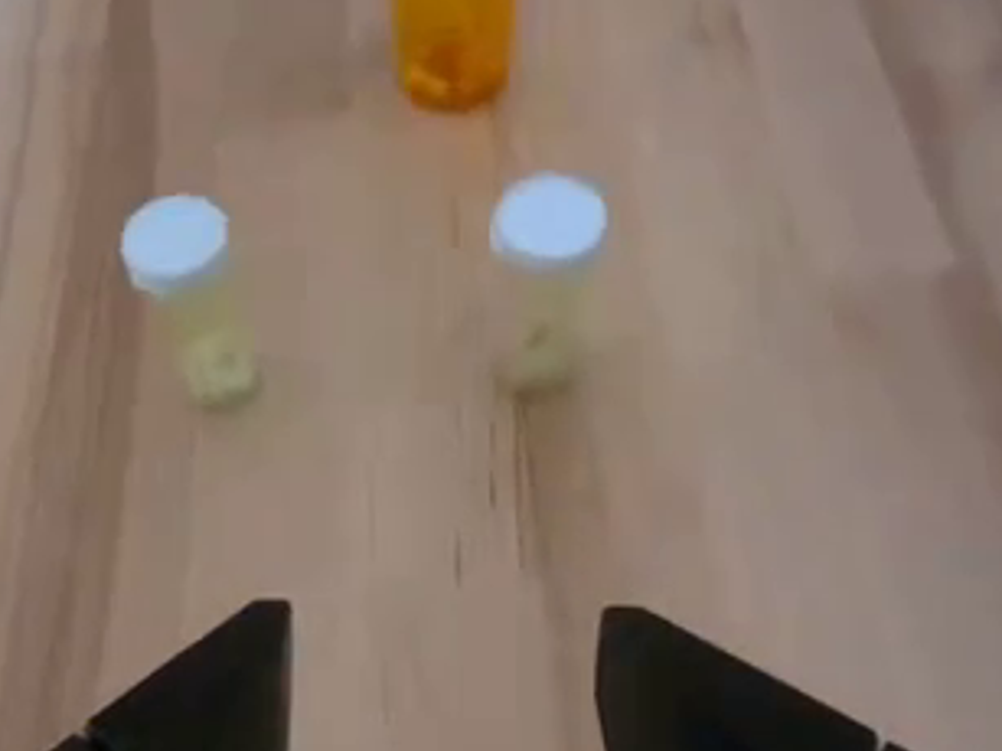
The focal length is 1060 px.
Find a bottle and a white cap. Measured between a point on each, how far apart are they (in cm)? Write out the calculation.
Bottle: at (465, 8), depth ≈ 32.3 cm
White cap: at (174, 239), depth ≈ 26.0 cm
Gap in the image plane ≈ 11.6 cm
Depth gap = 32.3 − 26.0 = 6.3 cm
Distance = √(gap in the image plane² + depth gap²) = √(11.6² + 6.3²) = 13.2 cm
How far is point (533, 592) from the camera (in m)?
0.274
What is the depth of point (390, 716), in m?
0.260
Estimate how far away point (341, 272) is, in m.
0.331
